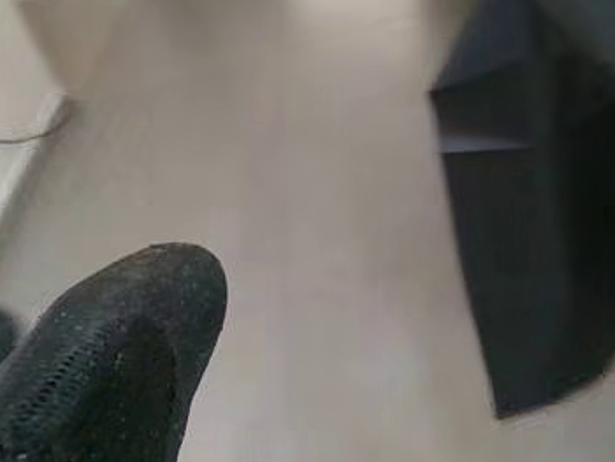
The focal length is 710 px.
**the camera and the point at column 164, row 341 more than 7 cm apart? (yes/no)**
Yes

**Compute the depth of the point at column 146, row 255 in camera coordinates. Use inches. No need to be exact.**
4 in

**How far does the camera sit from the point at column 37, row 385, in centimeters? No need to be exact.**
7 cm

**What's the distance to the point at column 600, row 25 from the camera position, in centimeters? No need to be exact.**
40 cm

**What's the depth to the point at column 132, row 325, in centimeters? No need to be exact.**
8 cm

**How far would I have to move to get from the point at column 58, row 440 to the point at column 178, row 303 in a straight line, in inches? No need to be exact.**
1 in

